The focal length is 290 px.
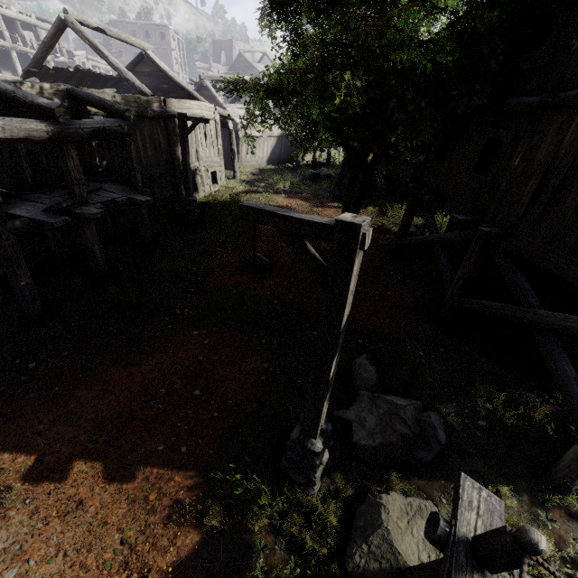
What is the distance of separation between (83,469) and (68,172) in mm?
7944

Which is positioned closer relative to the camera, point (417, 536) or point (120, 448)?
point (417, 536)

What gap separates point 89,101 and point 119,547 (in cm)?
1232

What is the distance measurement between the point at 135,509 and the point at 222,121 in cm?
2155

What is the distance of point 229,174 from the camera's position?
75.8ft

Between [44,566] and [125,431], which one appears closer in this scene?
[44,566]

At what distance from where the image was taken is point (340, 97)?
500cm

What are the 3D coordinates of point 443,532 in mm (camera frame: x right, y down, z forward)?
(1603, 2518, 2990)

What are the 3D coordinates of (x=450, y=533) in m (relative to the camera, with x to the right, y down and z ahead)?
(1.65, 2.51, 2.96)

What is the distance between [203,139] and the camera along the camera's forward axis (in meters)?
17.3

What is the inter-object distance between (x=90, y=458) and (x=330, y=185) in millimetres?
21059

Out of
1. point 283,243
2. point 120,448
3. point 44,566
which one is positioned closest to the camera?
point 44,566

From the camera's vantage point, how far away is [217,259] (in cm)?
1193

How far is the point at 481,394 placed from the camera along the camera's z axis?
6949 millimetres

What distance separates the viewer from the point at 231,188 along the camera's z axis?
20.2 meters

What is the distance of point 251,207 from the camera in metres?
3.40

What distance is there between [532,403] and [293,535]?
623cm

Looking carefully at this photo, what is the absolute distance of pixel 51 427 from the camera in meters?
5.84

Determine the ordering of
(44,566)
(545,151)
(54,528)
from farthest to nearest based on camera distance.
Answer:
(545,151), (54,528), (44,566)

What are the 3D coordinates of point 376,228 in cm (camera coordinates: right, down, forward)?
(471, -325, 1563)

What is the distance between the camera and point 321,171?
2486 cm

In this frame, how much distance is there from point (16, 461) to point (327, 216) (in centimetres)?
1567
